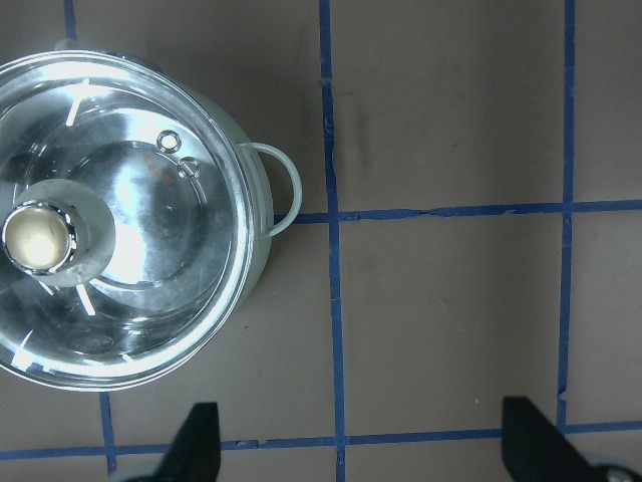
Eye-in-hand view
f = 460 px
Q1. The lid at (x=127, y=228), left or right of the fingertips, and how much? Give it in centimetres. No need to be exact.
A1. 18 cm to the left, more or less.

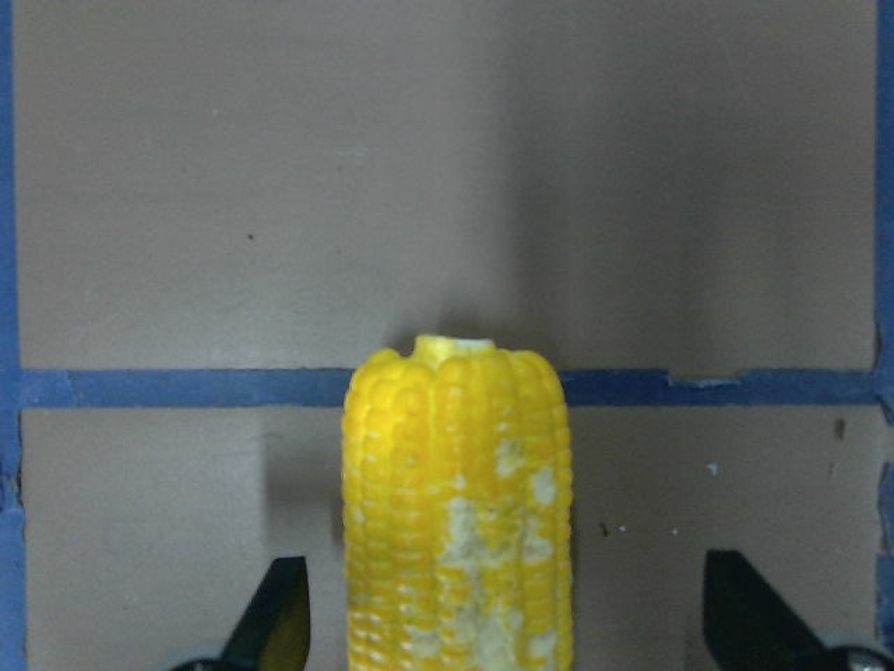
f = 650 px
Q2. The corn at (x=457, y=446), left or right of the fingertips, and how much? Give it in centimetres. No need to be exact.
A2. 1 cm to the left, more or less.

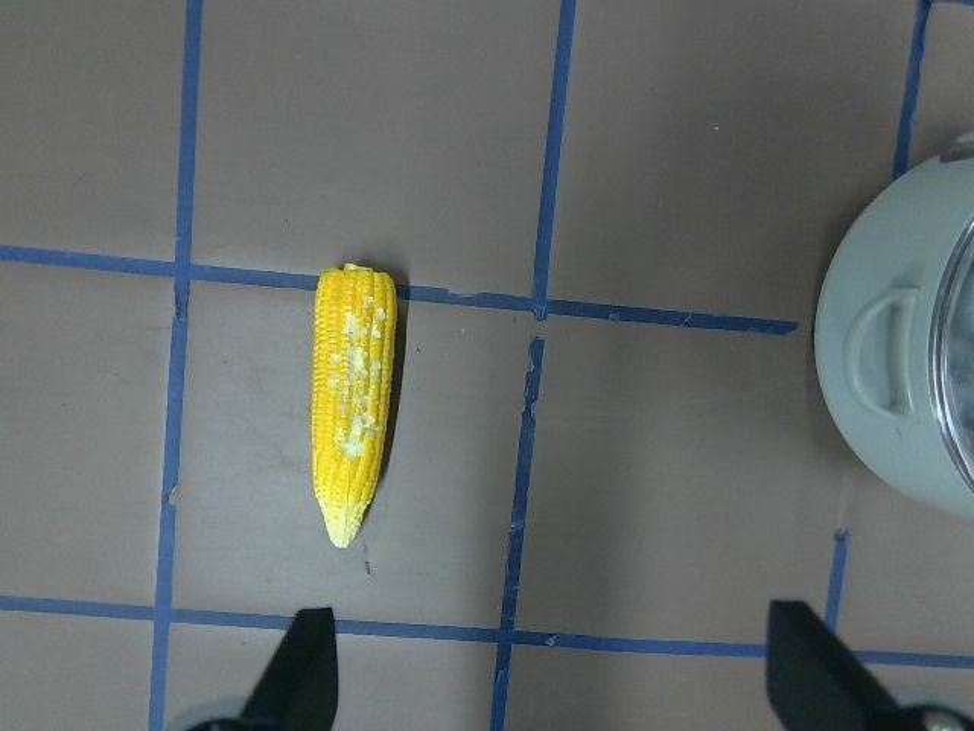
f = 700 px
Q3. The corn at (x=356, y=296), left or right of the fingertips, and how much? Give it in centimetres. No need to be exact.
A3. 10 cm to the left, more or less.

